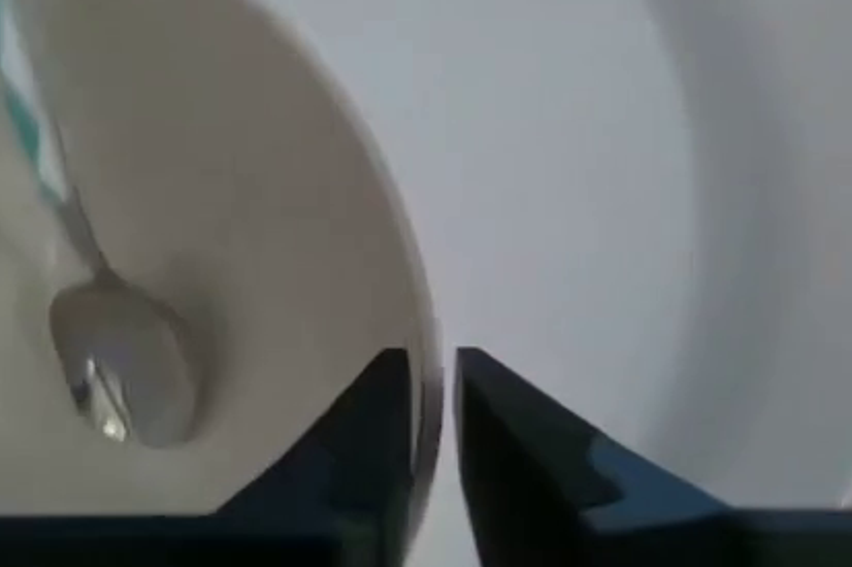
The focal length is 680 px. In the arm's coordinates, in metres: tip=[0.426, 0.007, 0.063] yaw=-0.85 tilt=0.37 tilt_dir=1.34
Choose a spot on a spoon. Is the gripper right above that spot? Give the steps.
Spoon: pixel (126, 365)
Where the gripper would land: (473, 317)
Error right in the picture: about -0.088 m
Error up in the picture: about -0.013 m
Picture right, in the arm's axes = (cos(yaw), sin(yaw)) = (cos(-0.85), sin(-0.85)) = (0.660, -0.751)
Picture up, in the arm's axes = (-sin(yaw), cos(yaw)) = (0.751, 0.660)
Move = error right * picture right + error up * picture up = -0.088 * (0.660, -0.751) + (-0.013) * (0.751, 0.660) = (-0.068, 0.058) m
Goal = tip + move = (0.426, 0.007) + (-0.068, 0.058) = (0.358, 0.065) m
Distance to move = sqrt((-0.068)^2 + 0.058^2) = 0.089 m
Lined up (within 0.02 m)? 0.089 >= 0.02, so no
